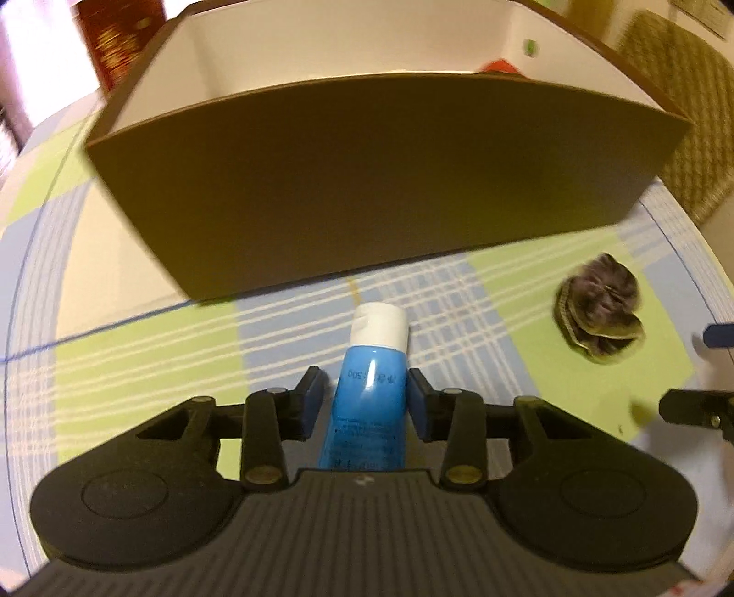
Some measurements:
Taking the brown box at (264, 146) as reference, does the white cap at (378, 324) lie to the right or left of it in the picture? right
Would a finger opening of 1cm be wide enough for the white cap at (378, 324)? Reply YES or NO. NO
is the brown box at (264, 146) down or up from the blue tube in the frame up
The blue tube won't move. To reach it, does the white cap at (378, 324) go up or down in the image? down
